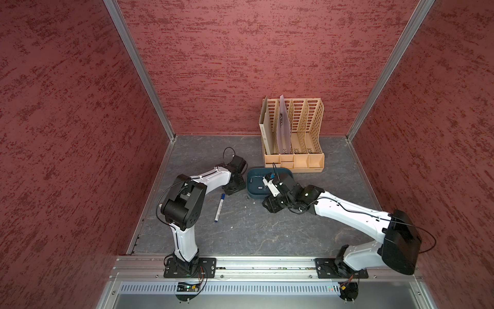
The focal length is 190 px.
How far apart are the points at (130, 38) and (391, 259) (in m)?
1.193
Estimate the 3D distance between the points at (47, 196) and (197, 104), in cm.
73.8
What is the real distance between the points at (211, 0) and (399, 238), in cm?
96.0
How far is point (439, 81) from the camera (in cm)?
67.7
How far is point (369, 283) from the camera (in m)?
0.732
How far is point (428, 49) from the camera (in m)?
0.721
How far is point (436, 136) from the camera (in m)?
0.684
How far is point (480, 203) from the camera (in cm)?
55.2
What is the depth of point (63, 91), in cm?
55.1
